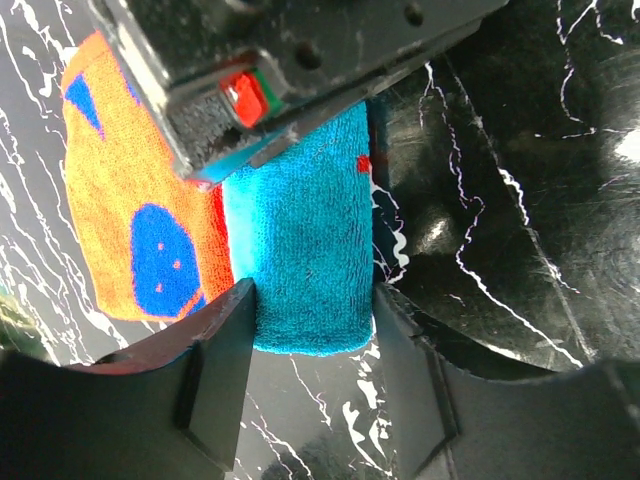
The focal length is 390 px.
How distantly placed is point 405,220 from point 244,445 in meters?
0.174

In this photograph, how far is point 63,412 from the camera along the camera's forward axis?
4.0cm

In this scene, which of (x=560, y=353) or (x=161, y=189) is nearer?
(x=560, y=353)

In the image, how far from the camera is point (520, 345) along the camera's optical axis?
0.435ft

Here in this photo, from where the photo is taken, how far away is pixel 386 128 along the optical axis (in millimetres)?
132

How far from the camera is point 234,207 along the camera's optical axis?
13.6 centimetres

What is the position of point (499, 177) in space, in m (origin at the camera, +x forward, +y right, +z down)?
(0.120, 0.055, -0.020)

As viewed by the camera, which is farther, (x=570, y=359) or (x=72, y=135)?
(x=72, y=135)

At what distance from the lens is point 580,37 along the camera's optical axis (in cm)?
10.1

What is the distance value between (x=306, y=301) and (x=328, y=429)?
0.092m

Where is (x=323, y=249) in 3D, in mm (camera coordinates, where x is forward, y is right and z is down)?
(131, 1, 2)

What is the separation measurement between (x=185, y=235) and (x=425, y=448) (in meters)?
0.131

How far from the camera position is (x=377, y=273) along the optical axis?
0.495 ft

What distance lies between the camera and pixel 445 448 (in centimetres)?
6.6

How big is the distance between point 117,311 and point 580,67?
0.739 ft

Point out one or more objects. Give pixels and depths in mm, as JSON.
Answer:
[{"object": "teal roll", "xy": [305, 251], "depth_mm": 131}]

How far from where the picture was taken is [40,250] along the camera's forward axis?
11.06 inches
